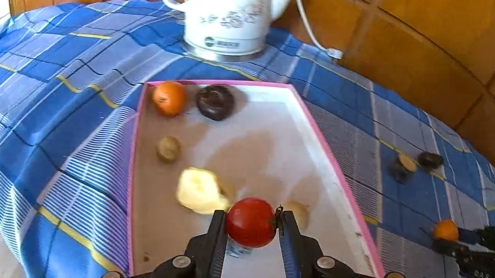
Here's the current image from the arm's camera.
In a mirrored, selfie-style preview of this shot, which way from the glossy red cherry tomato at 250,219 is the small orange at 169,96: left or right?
right

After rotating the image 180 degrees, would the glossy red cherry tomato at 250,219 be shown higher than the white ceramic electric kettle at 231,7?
yes

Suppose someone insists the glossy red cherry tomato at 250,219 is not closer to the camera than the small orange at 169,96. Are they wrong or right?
wrong

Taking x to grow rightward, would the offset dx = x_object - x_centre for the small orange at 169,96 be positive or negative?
negative

